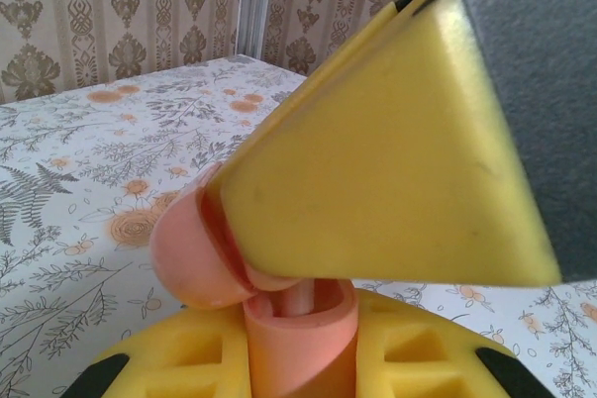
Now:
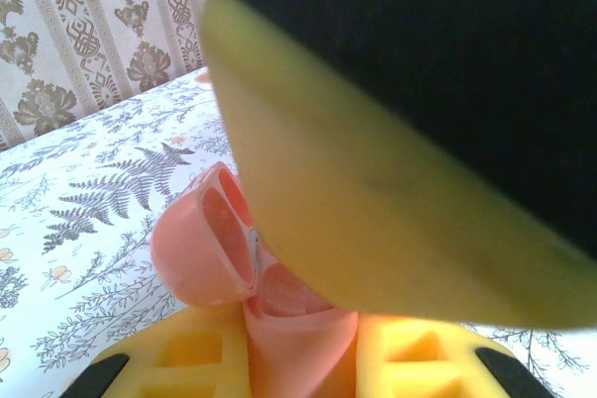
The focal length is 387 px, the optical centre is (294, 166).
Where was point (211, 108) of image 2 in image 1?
[102, 131]
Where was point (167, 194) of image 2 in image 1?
[38, 227]
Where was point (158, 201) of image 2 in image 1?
[25, 235]
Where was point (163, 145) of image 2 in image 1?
[39, 166]
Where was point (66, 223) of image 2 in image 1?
out of view
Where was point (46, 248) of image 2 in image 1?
out of view
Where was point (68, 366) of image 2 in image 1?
out of view
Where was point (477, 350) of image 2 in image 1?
on the gripper
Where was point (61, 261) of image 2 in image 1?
out of view
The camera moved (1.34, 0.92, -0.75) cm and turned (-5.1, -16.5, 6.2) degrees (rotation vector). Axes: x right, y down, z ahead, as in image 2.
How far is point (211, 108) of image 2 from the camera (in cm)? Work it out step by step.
Same point in image 1: (102, 131)
Lens distortion: small
With the camera's turn undone = (102, 131) rotated by (5.1, 16.5, -6.2) degrees = (221, 114)
Disparity in x = 221 - 211 = 10 px
Pixels from centre = 221 - 294 = -73 px
Depth = (focal length * move right - pixels from centre * move ahead) / disparity = (387 * 1.34 - (-73) * (-0.75)) / 10 = (518.58 - 54.75) / 10 = 463.83 / 10 = 46.4 cm
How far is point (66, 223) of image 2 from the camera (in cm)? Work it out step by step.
Same point in image 1: out of view, so can't triangulate
Estimated depth ≈ 31.8 cm
